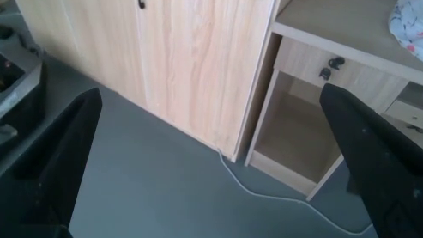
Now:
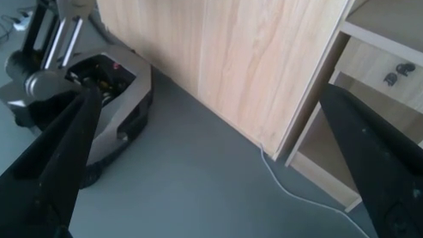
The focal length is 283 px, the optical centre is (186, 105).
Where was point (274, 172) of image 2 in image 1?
[234, 173]
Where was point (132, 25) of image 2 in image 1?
[67, 43]
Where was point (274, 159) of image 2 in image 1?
[233, 161]
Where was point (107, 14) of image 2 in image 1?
[37, 30]
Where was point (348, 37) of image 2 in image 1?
[281, 37]
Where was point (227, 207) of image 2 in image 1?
[193, 220]
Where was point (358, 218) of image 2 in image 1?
[319, 205]
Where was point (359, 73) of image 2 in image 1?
[296, 71]
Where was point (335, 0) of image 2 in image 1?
[262, 2]
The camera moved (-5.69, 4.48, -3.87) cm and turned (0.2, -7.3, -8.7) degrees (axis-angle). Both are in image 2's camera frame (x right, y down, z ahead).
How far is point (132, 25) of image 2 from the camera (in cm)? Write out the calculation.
In image 1: (67, 43)
Lens distortion: small
With the camera's turn undone = (67, 43) rotated by (-0.2, 7.3, 8.7) degrees = (117, 33)
Shift in x = 117 - 132 = -15 px
Pixels from centre = 117 - 186 = -69 px
Depth = (focal length × move right - pixels from centre × move ahead) / shift = (283 × (-5.69) - (-69) × (-3.87)) / (-15) = (-1610.27 - 267.03) / (-15) = -1877.3 / (-15) = 125.2 cm
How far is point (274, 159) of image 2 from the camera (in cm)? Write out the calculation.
In image 1: (233, 161)
Lens distortion: small
With the camera's turn undone = (233, 161) rotated by (-0.2, 7.3, 8.7) degrees = (261, 173)
Shift in y = 173 - 159 = 14 px
Pixels from centre = 173 - 105 = 68 px
Depth = (focal length × move down - pixels from centre × move ahead) / shift = (283 × 4.48 - 68 × (-3.87)) / 14 = (1267.84 - (-263.16)) / 14 = 1531 / 14 = 109.4 cm
